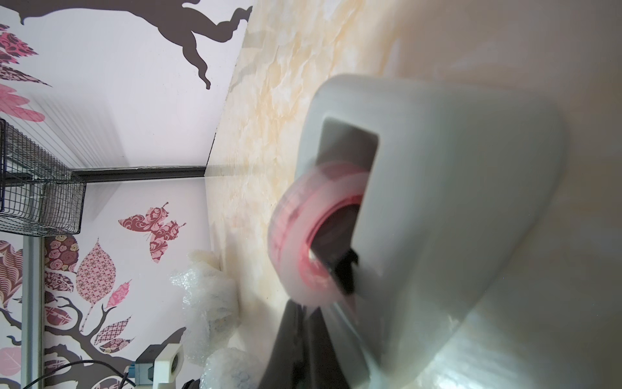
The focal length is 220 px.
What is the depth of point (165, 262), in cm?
74.7
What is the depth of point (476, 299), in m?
0.07
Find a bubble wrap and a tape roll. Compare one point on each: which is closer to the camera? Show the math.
Bubble wrap: at (210, 296), depth ~ 37.2 cm
Tape roll: at (329, 188), depth ~ 6.3 cm
Depths: 6.3 < 37.2
Closer: tape roll
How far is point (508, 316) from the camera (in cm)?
7.0
